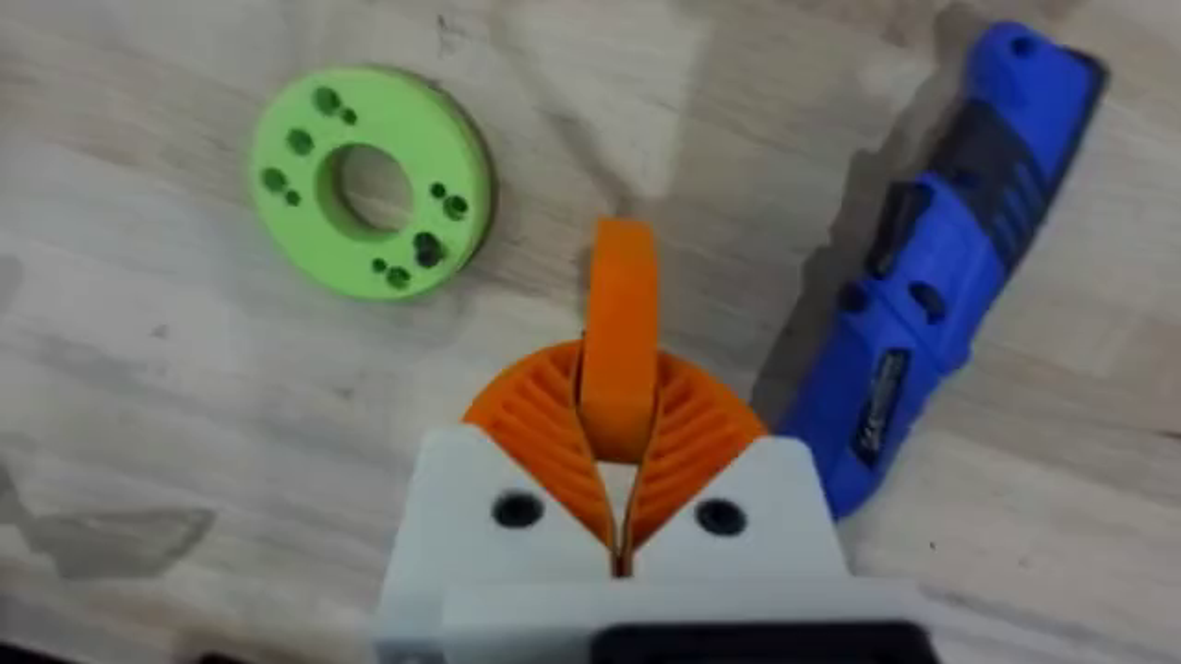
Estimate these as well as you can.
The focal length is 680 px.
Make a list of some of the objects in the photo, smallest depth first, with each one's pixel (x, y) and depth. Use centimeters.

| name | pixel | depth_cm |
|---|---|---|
| blue cordless screwdriver | [949, 240] | 23.1 |
| green plastic ring | [299, 139] | 25.3 |

